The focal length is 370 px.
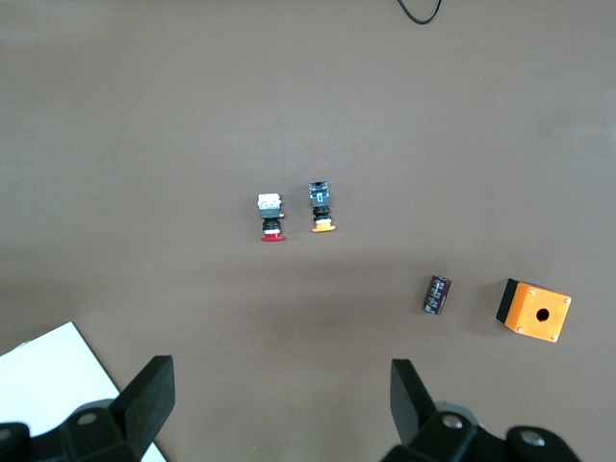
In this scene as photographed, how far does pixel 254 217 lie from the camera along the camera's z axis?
641 mm

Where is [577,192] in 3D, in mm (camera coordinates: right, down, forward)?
(458, -68, 631)

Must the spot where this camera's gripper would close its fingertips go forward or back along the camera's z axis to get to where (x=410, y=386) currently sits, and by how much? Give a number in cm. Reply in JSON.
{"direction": "back", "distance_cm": 4.0}

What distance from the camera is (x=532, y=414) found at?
678mm

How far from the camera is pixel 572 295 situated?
651 millimetres

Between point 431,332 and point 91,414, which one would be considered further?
point 431,332

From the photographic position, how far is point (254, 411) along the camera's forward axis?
682 mm

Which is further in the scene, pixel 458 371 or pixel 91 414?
pixel 458 371

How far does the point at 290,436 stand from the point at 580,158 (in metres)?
0.71

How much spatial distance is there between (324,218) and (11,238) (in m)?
0.55

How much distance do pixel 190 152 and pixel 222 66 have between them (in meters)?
0.15

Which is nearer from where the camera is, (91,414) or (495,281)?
(91,414)

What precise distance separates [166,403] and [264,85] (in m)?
0.57

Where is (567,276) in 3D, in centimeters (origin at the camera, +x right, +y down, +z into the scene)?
(45.1, 7.8, 64.7)

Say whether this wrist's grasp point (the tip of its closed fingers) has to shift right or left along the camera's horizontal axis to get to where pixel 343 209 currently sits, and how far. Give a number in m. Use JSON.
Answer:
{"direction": "right", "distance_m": 0.067}

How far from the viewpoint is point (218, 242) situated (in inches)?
25.44

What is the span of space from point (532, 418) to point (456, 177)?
467mm

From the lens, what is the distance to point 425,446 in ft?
0.31

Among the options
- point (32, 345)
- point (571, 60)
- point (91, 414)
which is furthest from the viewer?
point (571, 60)

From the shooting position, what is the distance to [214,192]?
2.088ft

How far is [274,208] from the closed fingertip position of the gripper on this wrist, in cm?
45.8

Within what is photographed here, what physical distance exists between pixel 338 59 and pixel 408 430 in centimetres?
59.9

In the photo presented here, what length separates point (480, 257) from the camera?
2.116 ft

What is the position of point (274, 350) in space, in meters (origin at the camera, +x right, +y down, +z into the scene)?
(-0.064, 0.212, 0.668)

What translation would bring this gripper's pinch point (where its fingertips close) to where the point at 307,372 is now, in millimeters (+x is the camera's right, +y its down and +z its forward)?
(6, 193, 508)

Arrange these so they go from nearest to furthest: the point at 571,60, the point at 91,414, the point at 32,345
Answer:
the point at 91,414 → the point at 32,345 → the point at 571,60

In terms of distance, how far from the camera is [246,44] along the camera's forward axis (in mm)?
608
